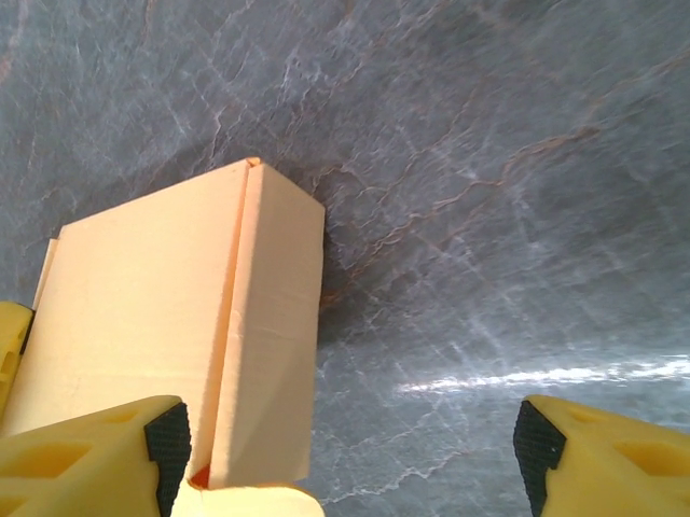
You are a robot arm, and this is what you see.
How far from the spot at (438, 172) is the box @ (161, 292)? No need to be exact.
About 11 centimeters, straight-line.
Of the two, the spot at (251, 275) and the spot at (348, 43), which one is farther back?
The spot at (348, 43) is further.
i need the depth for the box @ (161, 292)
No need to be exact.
15 centimeters, roughly.
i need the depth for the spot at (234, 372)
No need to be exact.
It's 12 centimeters away.
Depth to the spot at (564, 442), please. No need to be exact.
7 centimeters or so.
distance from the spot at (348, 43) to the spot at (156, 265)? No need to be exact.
Around 11 centimeters, point to point.
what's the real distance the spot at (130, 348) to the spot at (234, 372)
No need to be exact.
Around 5 centimeters, point to point.
